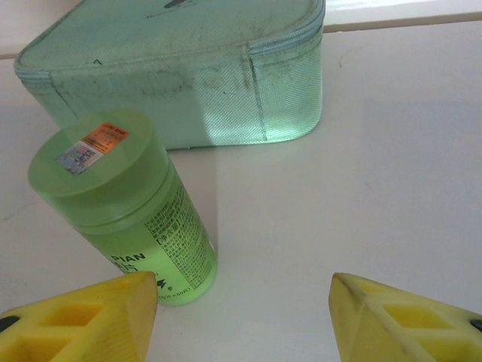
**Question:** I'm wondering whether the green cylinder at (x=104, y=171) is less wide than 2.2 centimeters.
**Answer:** no

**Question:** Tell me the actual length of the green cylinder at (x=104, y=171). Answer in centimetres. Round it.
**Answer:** 11 centimeters

